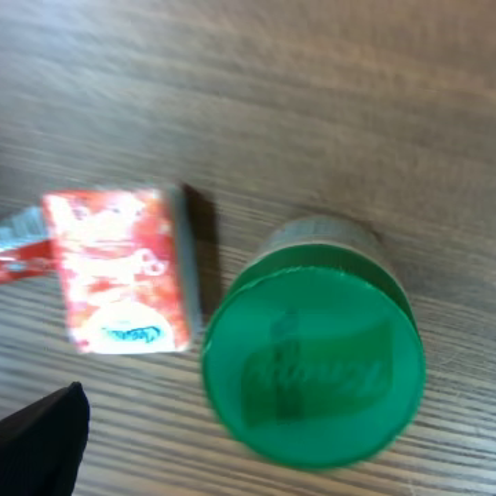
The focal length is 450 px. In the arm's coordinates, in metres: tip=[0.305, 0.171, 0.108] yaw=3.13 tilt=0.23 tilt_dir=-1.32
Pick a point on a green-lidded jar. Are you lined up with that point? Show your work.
Green-lidded jar: pixel (310, 361)
Going straight down, the gripper lands at: (309, 346)
Error right in the image ~ 0.000 m
Error up in the image ~ -0.005 m
Image right, in the arm's axes = (cos(yaw), sin(yaw)) = (cos(3.13), sin(3.13)) = (-1.000, 0.012)
Image up, in the arm's axes = (-sin(yaw), cos(yaw)) = (-0.012, -1.000)
Move = error right * image right + error up * image up = 0.000 * (-1.000, 0.012) + (-0.005) * (-0.012, -1.000) = (0.000, 0.005) m
New position = tip + move = (0.305, 0.171) + (0.000, 0.005) = (0.305, 0.176) m
Distance to move = sqrt(0.000**2 + 0.005**2) = 0.005 m
Lined up (within 0.02 m)? 0.005 < 0.02, so yes
